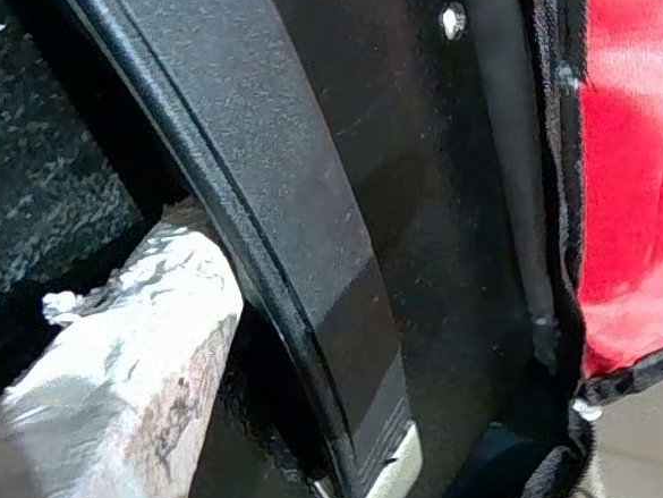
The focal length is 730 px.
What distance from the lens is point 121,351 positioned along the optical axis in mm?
87

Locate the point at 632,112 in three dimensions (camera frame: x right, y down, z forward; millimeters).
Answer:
(90, -41, 208)

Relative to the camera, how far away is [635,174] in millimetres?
221

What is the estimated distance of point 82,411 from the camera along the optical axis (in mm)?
79

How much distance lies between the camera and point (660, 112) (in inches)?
8.16

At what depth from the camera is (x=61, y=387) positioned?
8.3cm

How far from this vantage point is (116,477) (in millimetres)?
77

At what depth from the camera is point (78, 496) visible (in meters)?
0.071

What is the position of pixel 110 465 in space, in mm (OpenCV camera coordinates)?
(-21, 21, 75)

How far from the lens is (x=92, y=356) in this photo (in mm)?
86

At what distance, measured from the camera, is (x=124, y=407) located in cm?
8.0
